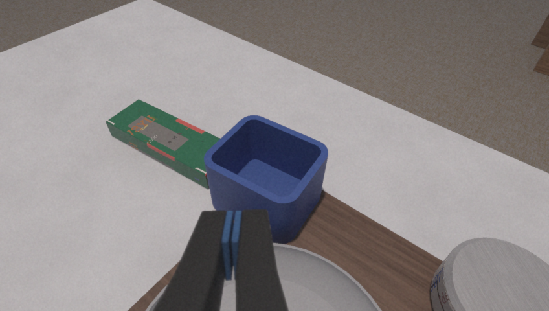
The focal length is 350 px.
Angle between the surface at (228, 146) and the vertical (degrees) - 0 degrees
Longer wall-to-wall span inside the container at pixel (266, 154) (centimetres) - 7.2 cm
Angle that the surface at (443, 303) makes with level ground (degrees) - 90 degrees
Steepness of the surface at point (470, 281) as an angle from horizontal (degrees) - 0 degrees
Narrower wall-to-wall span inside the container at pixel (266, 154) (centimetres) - 6.1 cm
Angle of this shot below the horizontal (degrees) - 47 degrees
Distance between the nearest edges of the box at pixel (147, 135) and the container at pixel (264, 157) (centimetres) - 0.9 cm
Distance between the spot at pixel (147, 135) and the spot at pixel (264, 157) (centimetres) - 11.8 cm
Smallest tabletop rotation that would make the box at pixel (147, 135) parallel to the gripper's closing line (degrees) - 34 degrees
